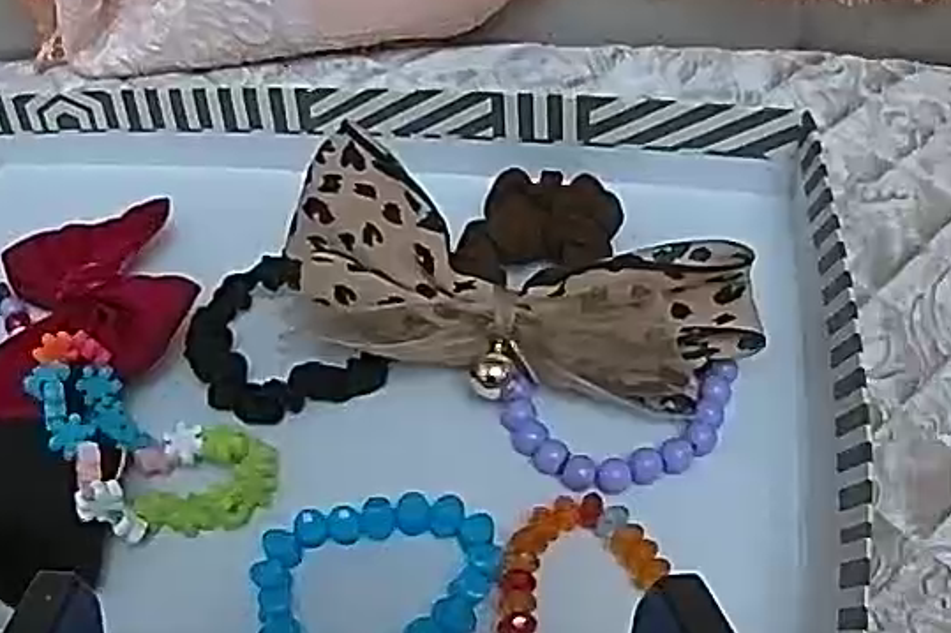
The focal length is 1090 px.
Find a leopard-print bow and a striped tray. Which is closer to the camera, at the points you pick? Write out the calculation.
Leopard-print bow: at (639, 323), depth: about 28.4 cm
Striped tray: at (650, 141), depth: about 36.7 cm
Compare the depths: 28.4 < 36.7
Closer: leopard-print bow
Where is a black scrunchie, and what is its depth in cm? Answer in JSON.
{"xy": [247, 395], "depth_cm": 32.5}
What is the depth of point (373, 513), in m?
0.286
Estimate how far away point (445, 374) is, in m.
0.326
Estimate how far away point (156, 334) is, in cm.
32.9
